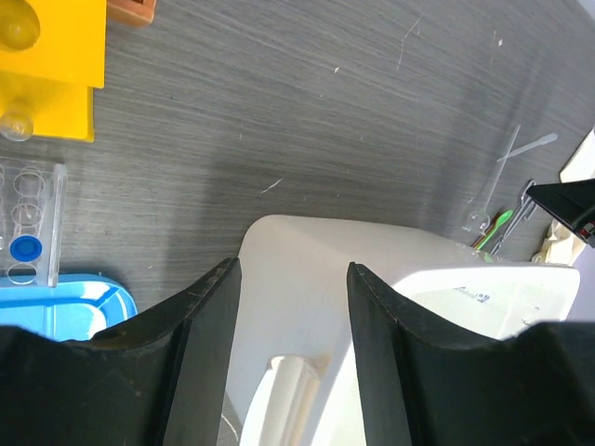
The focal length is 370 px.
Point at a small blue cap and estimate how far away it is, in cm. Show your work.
Pixel: (25, 246)
Edges: (26, 235), (26, 261)
Span in pixels = 261 - 235 = 26 px
Actual span ≈ 1.3 cm
Depth = focal length * actual span / span in pixels = 370 * 1.3 / 26 = 18.5 cm
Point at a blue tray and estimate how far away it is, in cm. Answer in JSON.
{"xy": [85, 304], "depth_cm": 27.4}
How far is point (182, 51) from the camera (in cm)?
26.0
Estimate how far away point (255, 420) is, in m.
0.220
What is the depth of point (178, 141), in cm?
28.0
